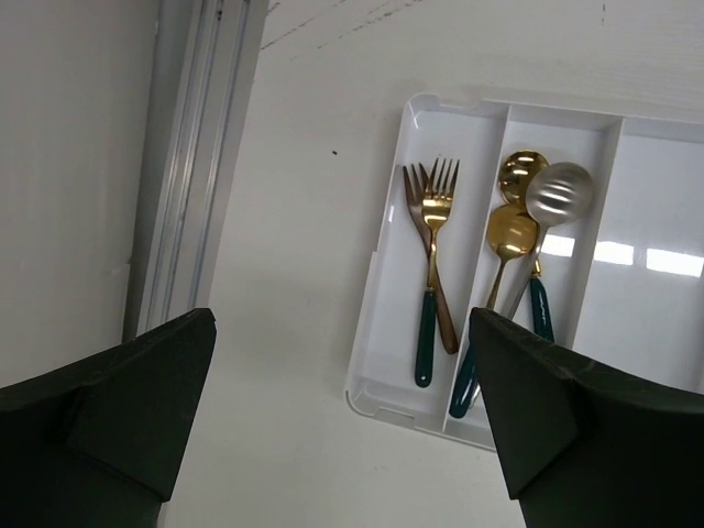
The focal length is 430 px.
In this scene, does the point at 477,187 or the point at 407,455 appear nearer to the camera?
the point at 477,187

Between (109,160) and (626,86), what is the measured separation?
49.0 cm

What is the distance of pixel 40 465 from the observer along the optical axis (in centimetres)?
7.0

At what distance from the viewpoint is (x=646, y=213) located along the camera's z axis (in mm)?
332

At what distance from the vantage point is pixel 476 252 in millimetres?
359

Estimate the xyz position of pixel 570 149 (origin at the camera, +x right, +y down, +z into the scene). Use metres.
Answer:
(0.173, -0.097, 0.344)

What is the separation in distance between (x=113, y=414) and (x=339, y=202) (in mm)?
319

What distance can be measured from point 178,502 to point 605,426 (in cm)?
48.0

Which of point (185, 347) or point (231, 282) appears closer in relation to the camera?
point (185, 347)

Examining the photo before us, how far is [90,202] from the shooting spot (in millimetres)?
439

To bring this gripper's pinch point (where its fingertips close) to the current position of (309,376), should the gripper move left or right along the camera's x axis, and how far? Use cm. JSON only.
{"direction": "left", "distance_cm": 3.7}

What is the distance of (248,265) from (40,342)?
21.6cm

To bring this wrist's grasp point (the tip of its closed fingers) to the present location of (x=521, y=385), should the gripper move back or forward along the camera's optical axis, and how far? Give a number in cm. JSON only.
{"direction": "back", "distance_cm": 4.6}

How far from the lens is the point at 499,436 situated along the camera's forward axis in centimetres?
12.1

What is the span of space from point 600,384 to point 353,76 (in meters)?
0.369

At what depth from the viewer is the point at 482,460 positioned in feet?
1.207

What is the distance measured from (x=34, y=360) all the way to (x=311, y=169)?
0.324m

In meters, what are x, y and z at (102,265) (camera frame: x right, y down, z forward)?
(-0.280, -0.005, 0.474)

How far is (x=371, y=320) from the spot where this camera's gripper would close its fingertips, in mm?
234

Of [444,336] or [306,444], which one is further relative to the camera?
[306,444]

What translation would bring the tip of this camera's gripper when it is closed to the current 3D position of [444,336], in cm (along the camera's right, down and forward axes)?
(8.1, 3.9, 21.2)

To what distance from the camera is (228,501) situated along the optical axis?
16.72 inches

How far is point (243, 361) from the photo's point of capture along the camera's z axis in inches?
16.47

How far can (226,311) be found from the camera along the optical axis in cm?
42.2

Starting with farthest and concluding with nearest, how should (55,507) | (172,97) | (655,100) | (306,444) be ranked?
(172,97) > (306,444) > (655,100) > (55,507)

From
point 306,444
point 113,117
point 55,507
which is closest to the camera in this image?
point 55,507

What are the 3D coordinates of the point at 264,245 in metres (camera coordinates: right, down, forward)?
(-0.086, -0.023, 0.411)
